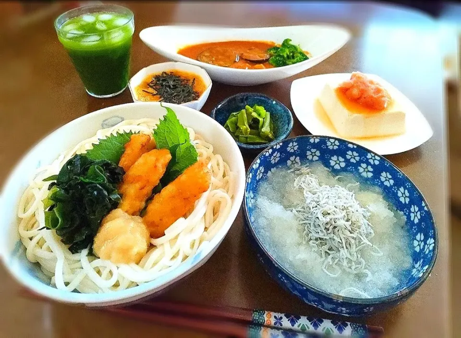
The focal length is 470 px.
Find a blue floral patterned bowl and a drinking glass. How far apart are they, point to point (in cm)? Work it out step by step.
Blue floral patterned bowl: at (369, 175), depth ~ 38.9 cm
Drinking glass: at (98, 46), depth ~ 44.5 cm
Difference in the image plane ~ 27.1 cm
Depth difference = 44.5 - 38.9 = 5.6 cm
Total distance = sqrt(difference in the image plane**2 + depth difference**2) = sqrt(27.1**2 + 5.6**2) = 27.7 cm
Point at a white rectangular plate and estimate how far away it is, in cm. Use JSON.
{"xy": [378, 145], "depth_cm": 44.9}
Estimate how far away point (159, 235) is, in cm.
33.0
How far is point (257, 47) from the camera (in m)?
0.57
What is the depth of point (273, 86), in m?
0.53
